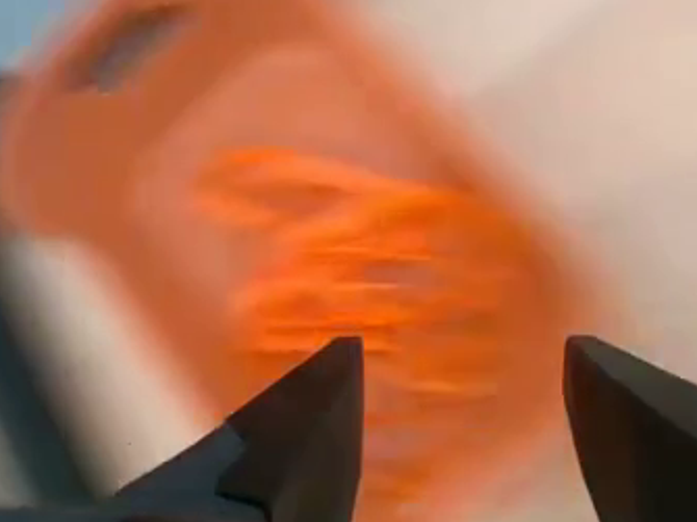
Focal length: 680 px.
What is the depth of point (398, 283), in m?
0.201
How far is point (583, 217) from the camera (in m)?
0.193
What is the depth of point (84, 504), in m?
0.210
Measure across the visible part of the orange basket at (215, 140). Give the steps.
Real span ≈ 16.7 cm
Edge pixels: (77, 17), (521, 458)
Span in pixels = sqrt((521 - 77)^2 + (458 - 17)^2) = 626 px
